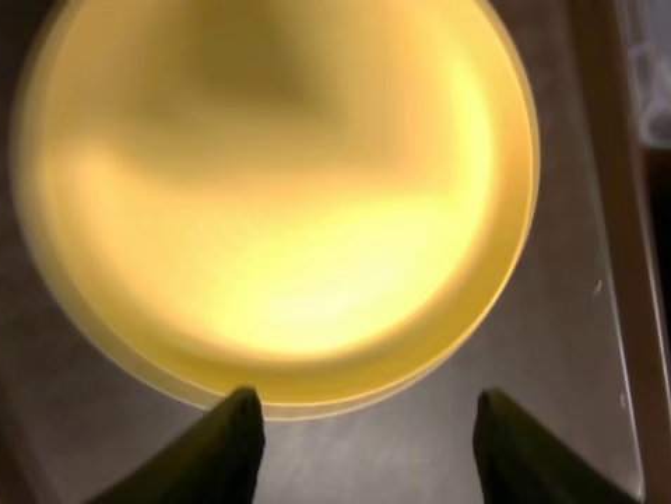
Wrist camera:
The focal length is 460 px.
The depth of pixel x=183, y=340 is 7.4 inches.
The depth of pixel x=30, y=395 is 7.4 inches.
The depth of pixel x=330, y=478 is 8.3 inches.
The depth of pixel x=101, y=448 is 7.7 inches.
